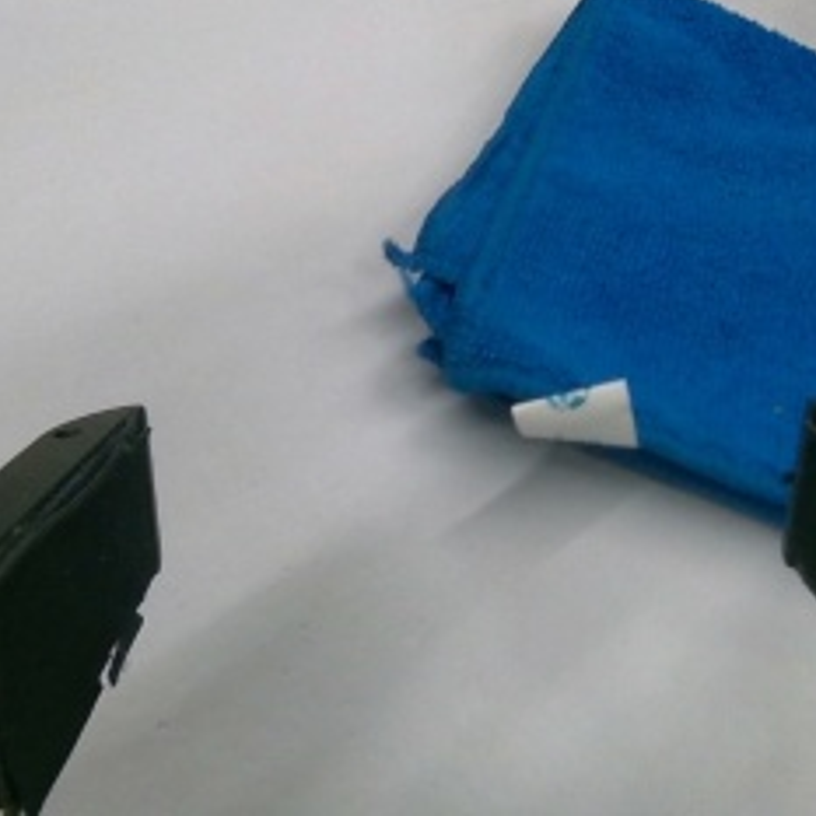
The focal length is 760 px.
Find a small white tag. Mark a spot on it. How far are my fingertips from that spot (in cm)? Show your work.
Where the fingertips would meet: pixel (457, 446), depth ≈ 11.4 cm
Small white tag: pixel (579, 411), depth ≈ 14.8 cm
Forward = object depth - fingertip depth = 14.8 - 11.4 = 3.4 cm
Right of the fingertips ≈ 2.7 cm
Down from the fingertips ≈ -0.4 cm
Straight-line distance = √(forward² + right² + down²) = √(3.4² + 2.7² + (-0.4)²) = 4.4 cm
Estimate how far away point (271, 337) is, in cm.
17.1
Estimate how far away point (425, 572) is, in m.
0.145
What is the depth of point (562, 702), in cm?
13.4
